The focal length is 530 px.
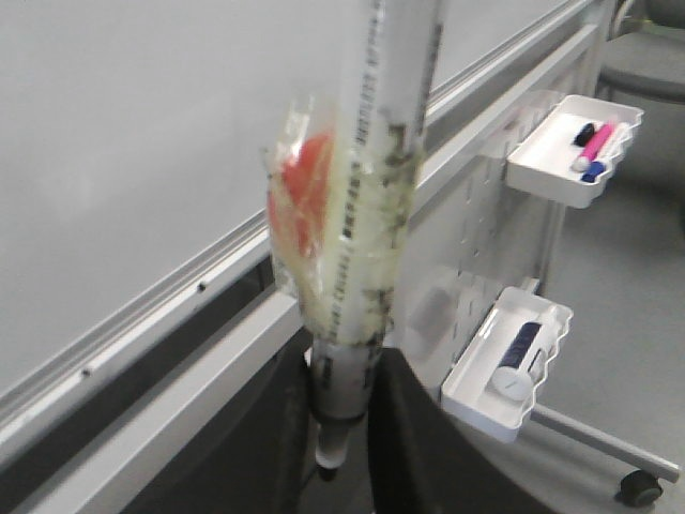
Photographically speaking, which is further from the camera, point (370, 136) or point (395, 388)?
point (395, 388)

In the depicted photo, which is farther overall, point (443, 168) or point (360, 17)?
point (443, 168)

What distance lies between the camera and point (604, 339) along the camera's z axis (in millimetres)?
1235

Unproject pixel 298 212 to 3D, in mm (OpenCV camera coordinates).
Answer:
(-8, -4, 88)

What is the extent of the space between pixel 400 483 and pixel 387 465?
0.013 metres

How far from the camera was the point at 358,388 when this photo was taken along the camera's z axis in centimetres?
9.5

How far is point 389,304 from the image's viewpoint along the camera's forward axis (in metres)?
0.089

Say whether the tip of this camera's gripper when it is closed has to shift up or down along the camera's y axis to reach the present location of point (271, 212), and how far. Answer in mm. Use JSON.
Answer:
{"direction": "up", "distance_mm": 37}

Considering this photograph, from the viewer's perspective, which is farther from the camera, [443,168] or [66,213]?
[443,168]

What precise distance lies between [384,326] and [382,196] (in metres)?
0.028

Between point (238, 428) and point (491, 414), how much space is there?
20.19 inches

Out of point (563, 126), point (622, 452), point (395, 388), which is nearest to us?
point (395, 388)

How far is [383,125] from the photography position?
70 mm

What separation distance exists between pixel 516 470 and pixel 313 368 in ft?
3.399

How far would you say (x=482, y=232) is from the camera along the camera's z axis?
0.525 m

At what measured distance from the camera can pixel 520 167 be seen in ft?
1.679

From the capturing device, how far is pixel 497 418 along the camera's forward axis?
535 millimetres

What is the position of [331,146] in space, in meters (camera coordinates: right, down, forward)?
(-0.002, -0.013, 0.079)

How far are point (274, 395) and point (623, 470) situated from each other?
1.108 m

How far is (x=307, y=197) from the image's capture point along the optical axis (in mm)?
86

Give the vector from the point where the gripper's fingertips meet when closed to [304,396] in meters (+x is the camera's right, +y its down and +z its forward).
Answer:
(-0.006, -0.006, -0.026)

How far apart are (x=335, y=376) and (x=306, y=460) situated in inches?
0.59

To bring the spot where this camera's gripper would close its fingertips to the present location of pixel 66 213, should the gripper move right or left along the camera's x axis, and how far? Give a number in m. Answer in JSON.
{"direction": "left", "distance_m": 0.073}

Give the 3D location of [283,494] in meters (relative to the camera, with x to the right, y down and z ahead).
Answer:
(-0.007, 0.031, 0.063)

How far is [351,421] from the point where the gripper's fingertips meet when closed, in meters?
0.019

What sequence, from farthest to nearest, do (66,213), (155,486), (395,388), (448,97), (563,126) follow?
(563,126) > (448,97) > (155,486) > (66,213) > (395,388)

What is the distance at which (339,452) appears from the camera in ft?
0.339
